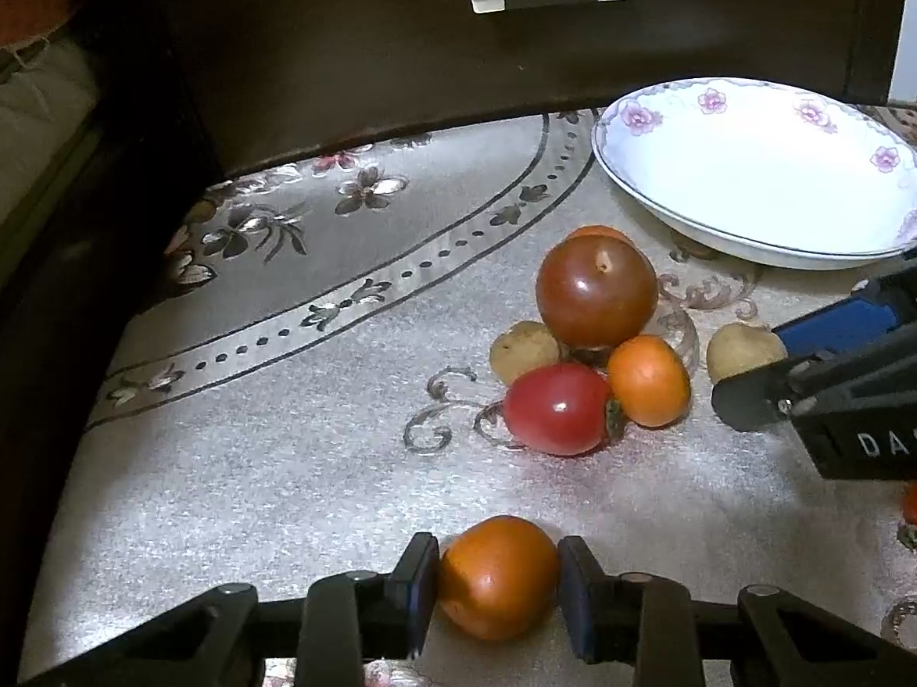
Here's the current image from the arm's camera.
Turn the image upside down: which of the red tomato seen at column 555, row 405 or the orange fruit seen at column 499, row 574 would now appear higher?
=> the orange fruit
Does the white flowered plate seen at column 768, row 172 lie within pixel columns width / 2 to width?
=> yes
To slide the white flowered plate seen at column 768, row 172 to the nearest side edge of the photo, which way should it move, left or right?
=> right
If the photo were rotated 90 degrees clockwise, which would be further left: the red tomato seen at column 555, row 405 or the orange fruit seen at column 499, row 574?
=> the orange fruit
